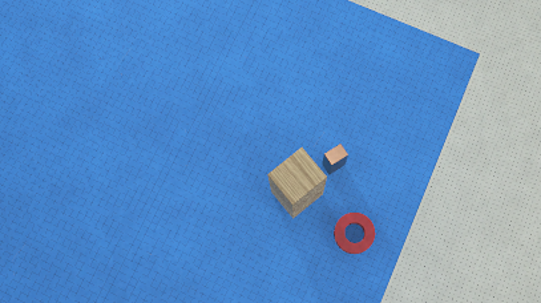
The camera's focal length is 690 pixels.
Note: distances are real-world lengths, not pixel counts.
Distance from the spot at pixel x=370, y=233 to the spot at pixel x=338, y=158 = 13 centimetres
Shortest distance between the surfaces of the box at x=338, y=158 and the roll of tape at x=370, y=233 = 7 centimetres
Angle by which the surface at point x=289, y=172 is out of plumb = 90 degrees
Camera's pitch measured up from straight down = 13 degrees
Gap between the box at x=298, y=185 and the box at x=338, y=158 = 3 centimetres
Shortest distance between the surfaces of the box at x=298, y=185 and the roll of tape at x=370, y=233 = 5 centimetres
